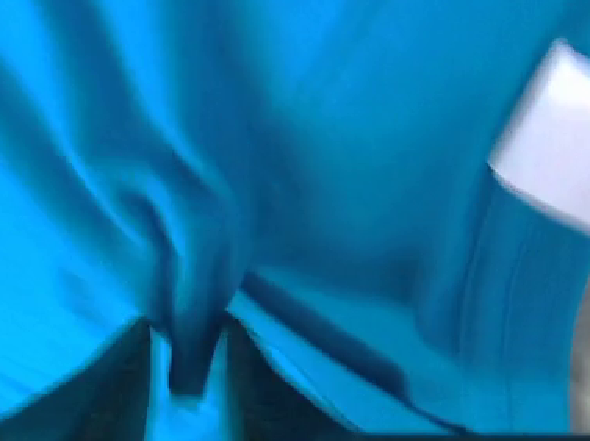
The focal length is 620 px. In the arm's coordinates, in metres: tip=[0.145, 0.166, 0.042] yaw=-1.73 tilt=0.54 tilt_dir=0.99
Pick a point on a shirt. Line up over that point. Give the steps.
Shirt: at (10, 116)
Spot straight below the gripper: (228, 280)
Offset right in the picture ~ -0.074 m
Offset up in the picture ~ 0.029 m
Picture right, in the arm's axes = (cos(yaw), sin(yaw)) = (cos(-1.73), sin(-1.73)) = (-0.159, -0.987)
Picture up, in the arm's axes = (-sin(yaw), cos(yaw)) = (0.987, -0.159)
Move = offset right * picture right + offset up * picture up = -0.074 * (-0.159, -0.987) + 0.029 * (0.987, -0.159) = (0.040, 0.068) m
Target = tip + move = (0.145, 0.166) + (0.040, 0.068) = (0.185, 0.234) m
Distance to move = sqrt(0.040**2 + 0.068**2) = 0.079 m
Already lined up (within 0.02 m)? 0.079 >= 0.02, so no
